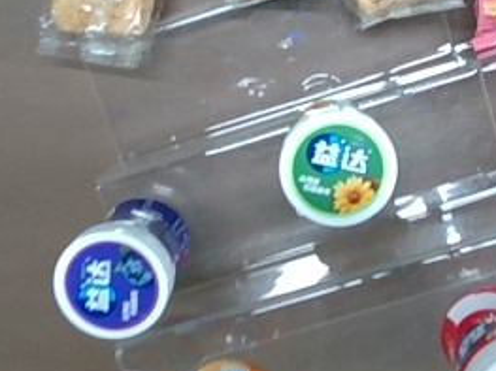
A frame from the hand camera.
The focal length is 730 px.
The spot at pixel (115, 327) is seventeen centimetres above the tabletop.
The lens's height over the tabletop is fifty centimetres.
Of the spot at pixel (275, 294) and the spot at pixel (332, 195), the spot at pixel (332, 195) is higher.
